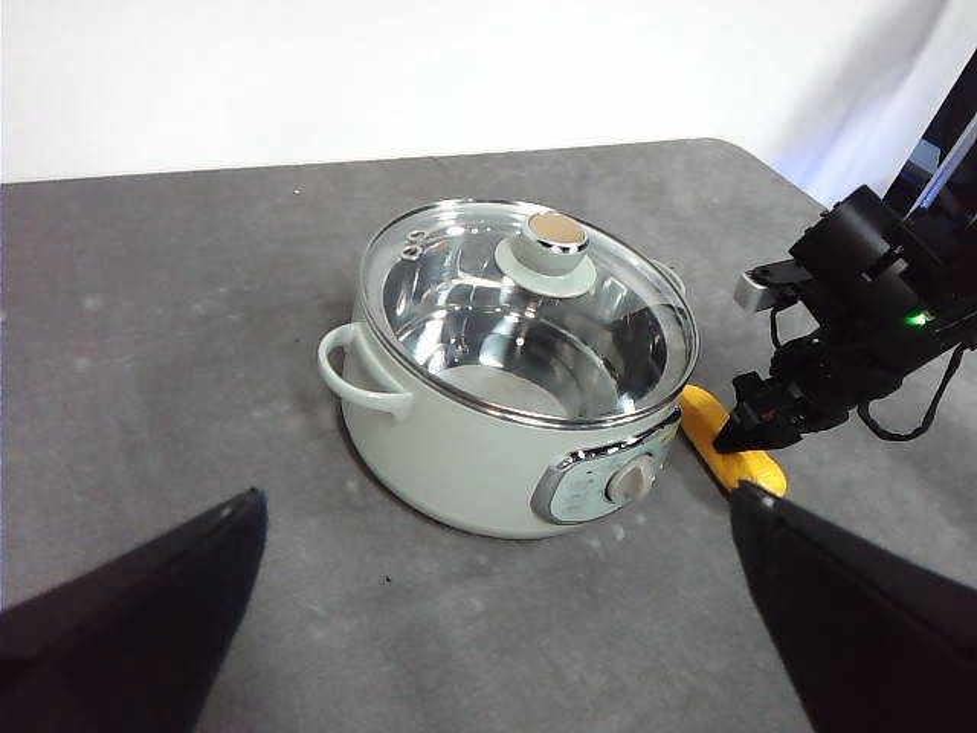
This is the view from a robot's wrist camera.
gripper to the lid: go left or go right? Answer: right
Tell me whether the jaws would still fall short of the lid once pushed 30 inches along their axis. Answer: no
